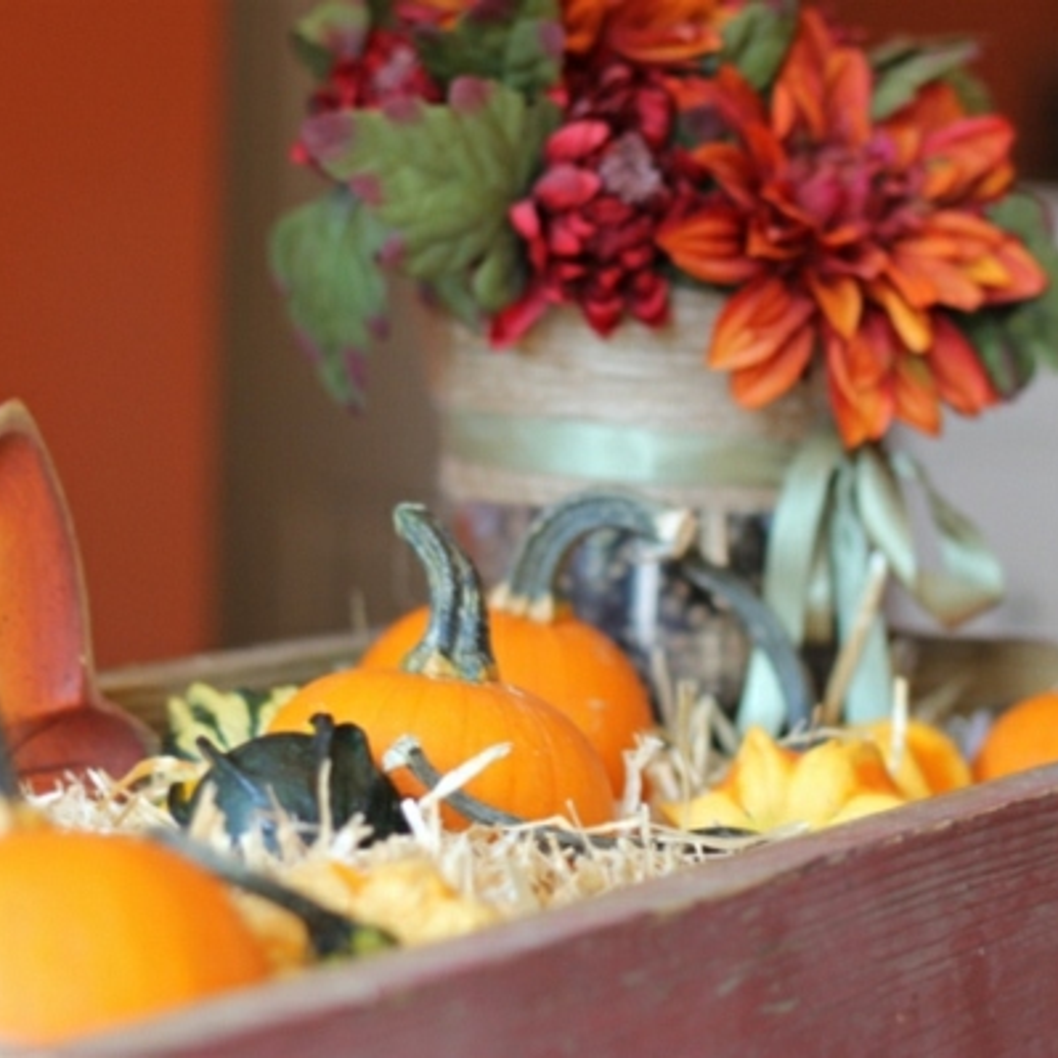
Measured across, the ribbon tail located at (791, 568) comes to 2.0 cm.
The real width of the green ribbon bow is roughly 7.0 cm.
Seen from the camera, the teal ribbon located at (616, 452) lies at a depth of 110.7 cm.
